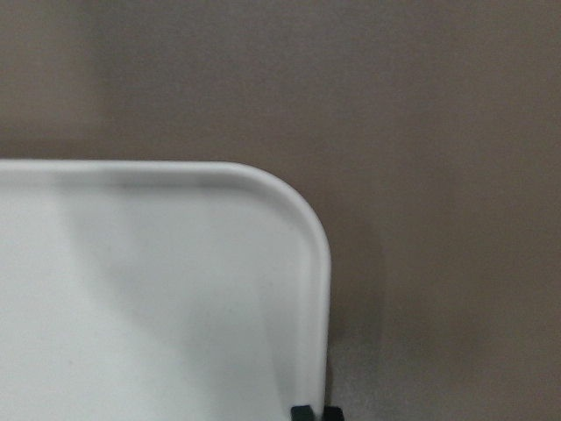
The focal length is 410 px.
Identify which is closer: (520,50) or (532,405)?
(520,50)

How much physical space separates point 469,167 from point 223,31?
0.298ft

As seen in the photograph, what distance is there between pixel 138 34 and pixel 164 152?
1.44 inches

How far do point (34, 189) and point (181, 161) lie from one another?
0.164 ft

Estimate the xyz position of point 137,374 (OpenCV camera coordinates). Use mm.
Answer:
(-52, 60, 146)

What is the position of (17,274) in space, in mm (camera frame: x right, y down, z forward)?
(-91, 23, 139)

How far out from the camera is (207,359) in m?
0.15

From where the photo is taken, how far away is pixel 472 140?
0.13m

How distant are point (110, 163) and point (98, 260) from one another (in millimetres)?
34

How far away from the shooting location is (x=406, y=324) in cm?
14.9

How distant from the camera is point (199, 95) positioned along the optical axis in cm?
12.9

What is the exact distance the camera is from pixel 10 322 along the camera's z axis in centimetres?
14.1

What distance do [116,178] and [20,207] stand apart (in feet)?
0.11

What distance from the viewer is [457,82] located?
128mm

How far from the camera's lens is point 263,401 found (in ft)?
0.49

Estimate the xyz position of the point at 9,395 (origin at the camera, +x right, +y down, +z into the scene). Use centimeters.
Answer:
(-9.8, 6.7, 14.5)

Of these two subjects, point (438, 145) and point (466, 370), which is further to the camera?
point (466, 370)

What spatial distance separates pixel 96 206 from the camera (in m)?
0.14

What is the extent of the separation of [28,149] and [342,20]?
109 mm

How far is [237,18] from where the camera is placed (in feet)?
0.41

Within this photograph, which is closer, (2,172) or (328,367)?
(2,172)
